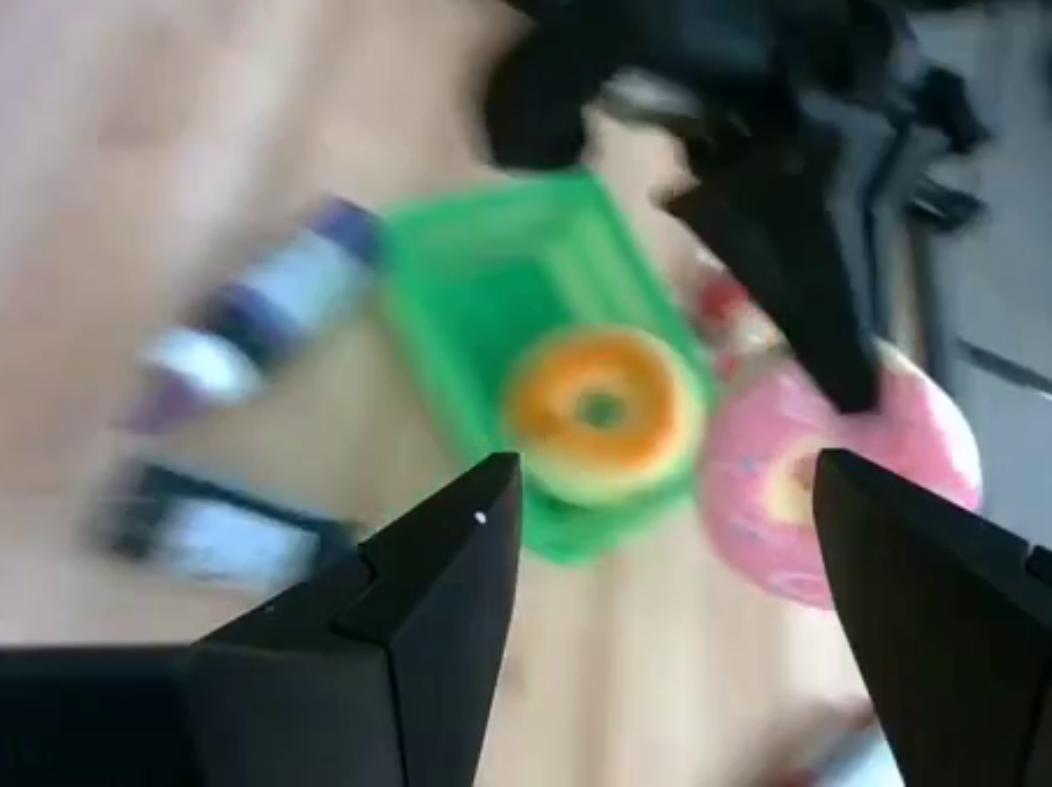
If the aim is to nudge the small bottle at (212, 358) so it ends up nearer the doughnut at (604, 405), should the gripper contact the small bottle at (212, 358) on its left or right side from the camera's perspective? Answer: left
In image terms, which way, left or right, should the gripper shift to go from the doughnut over to the small bottle at (212, 358)? Answer: left
